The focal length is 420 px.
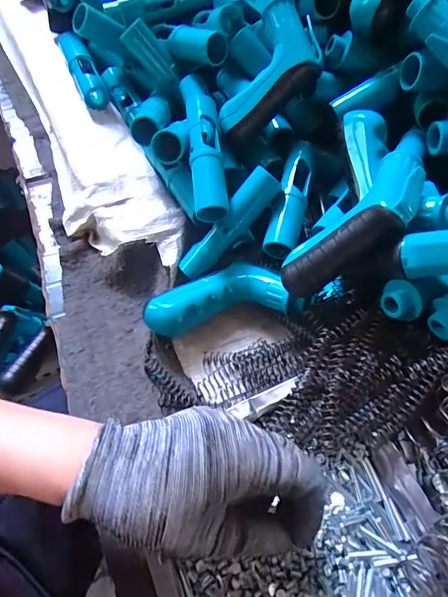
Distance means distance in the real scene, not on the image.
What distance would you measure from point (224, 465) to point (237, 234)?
0.738 feet

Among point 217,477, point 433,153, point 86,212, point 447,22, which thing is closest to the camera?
point 217,477

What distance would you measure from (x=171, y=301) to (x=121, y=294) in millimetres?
74

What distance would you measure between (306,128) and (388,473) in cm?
33.1

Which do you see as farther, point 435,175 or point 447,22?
point 435,175

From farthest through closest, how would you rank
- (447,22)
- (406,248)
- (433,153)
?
(433,153)
(447,22)
(406,248)

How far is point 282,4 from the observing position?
37.5cm

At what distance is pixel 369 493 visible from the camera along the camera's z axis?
0.301 m

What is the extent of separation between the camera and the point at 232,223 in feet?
1.241

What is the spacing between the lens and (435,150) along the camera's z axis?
14.44 inches

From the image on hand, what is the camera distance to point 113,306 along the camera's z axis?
1.322 ft

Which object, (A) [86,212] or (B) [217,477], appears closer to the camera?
(B) [217,477]

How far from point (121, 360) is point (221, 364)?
8.8 centimetres

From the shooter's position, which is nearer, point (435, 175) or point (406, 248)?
point (406, 248)

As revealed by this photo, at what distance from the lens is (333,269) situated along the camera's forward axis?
0.322 metres

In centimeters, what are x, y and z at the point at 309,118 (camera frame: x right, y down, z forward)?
(8.8, -18.4, 42.2)

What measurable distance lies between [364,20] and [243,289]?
10.67 inches

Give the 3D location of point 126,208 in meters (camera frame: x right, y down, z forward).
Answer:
(-0.095, -0.088, 0.411)

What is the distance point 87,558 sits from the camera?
480 millimetres

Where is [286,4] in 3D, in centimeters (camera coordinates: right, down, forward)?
(5.7, -26.9, 37.4)

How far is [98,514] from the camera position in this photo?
0.218 meters

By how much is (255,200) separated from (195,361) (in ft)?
0.503

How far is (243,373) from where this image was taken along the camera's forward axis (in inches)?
14.26
